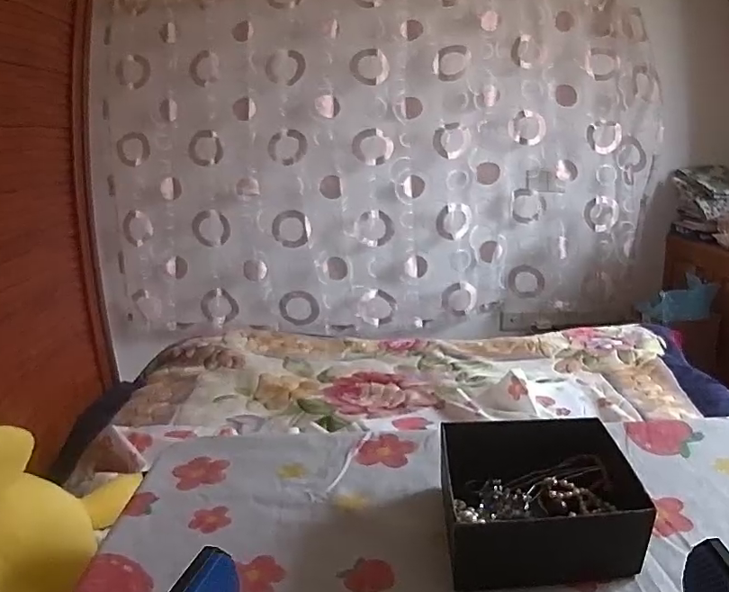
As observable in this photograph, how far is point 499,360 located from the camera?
136.5cm

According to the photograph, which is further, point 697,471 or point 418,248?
point 418,248

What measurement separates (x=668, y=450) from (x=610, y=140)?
1.929 m

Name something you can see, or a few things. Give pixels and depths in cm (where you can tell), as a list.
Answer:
- open black box (544, 515)
- floral quilt (392, 383): 127.7 cm

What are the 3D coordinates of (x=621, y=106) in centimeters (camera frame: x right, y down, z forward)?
(100.8, -82.3, 202.1)

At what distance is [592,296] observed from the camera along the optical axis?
2.205 m

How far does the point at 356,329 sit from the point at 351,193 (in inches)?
21.61

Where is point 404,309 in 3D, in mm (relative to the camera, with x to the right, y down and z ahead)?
(162, 57, 2248)

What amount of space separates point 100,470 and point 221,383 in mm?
408

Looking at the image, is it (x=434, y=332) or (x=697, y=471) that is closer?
(x=697, y=471)

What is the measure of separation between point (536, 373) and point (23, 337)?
115.5cm

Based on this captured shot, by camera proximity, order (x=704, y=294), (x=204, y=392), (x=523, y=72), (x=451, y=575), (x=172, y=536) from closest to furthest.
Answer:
(x=451, y=575) → (x=172, y=536) → (x=204, y=392) → (x=704, y=294) → (x=523, y=72)

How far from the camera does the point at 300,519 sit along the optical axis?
0.390 metres

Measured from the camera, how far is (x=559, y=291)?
2207 millimetres

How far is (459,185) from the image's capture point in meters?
2.129

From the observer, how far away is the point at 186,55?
1.983m

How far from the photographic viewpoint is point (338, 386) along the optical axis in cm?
126.9

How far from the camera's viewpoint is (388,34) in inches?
78.11
